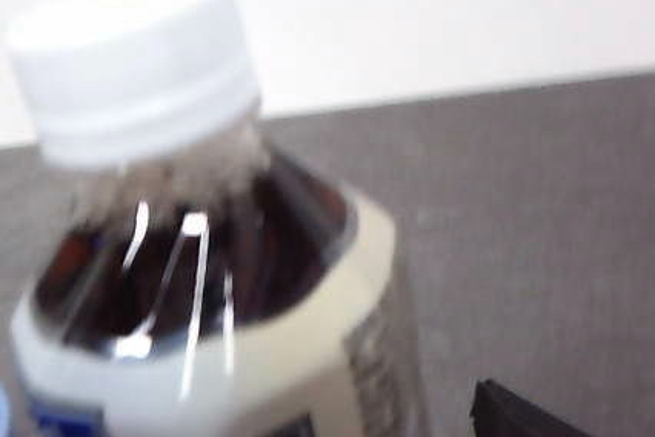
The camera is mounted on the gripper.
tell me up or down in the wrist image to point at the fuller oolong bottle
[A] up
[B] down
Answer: [A]
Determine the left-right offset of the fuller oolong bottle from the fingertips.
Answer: Left 0.004 metres
